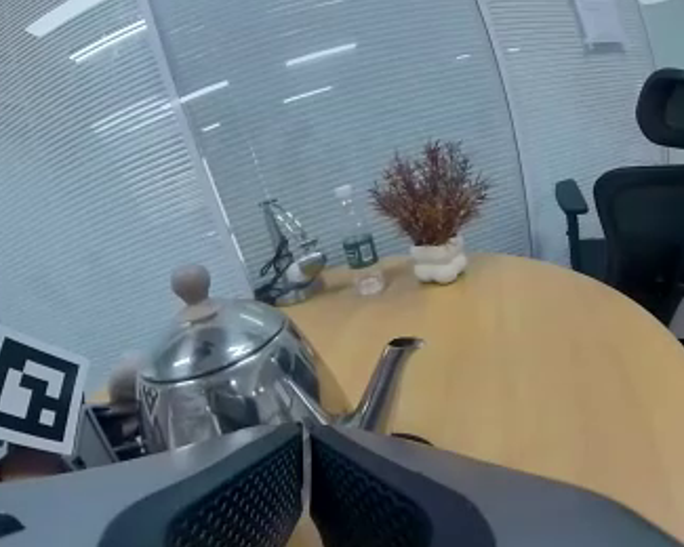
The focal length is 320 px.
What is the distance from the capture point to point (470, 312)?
1.623 feet

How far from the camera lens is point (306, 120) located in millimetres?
920

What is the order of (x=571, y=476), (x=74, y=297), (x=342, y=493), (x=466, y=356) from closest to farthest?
(x=342, y=493) → (x=571, y=476) → (x=466, y=356) → (x=74, y=297)

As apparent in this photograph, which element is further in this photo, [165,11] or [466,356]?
[165,11]

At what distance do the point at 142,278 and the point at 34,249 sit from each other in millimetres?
440

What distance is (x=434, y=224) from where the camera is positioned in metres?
0.566

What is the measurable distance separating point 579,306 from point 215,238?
3.111 ft

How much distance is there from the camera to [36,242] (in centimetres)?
82.6

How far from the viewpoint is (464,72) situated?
960 mm

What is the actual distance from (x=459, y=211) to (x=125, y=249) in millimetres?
991

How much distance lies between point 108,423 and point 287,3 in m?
1.137

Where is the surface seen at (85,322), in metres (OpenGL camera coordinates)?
(-0.927, -0.185, -0.938)

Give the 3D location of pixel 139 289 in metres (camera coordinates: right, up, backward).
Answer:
(-0.683, -0.056, -0.954)

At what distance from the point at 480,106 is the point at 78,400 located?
1260 millimetres

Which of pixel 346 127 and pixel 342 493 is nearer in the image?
pixel 342 493

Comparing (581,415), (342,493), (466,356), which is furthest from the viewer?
(466,356)

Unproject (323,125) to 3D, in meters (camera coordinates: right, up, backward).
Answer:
(-0.053, 0.461, -0.932)

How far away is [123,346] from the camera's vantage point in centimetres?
99.0

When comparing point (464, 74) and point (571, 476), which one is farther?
point (464, 74)

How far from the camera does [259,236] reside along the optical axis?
997mm

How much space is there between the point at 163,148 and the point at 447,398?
99.6 cm

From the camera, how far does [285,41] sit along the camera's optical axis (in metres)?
0.837

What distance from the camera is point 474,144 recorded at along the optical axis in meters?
1.036
